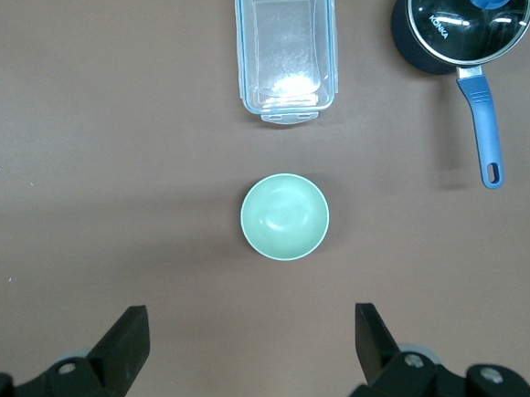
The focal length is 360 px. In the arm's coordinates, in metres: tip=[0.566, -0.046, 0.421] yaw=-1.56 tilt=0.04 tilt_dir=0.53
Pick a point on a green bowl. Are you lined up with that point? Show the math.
Green bowl: pixel (284, 210)
Where the gripper would land: (272, 199)
Offset right in the picture ≈ 0.021 m
Offset up in the picture ≈ -0.019 m
Picture right, in the arm's axes = (cos(yaw), sin(yaw)) = (cos(-1.56), sin(-1.56)) = (0.011, -1.000)
Picture up, in the arm's axes = (-sin(yaw), cos(yaw)) = (1.000, 0.011)
Move = offset right · picture right + offset up · picture up = 0.021 · (0.011, -1.000) + (-0.019) · (1.000, 0.011) = (-0.019, -0.021) m
Goal = tip + move = (0.566, -0.046) + (-0.019, -0.021) = (0.547, -0.067) m
Length of the move = √((-0.019)² + (-0.021)²) = 0.028 m
Lined up (within 0.02 m)? 0.028 ≥ 0.02, so no
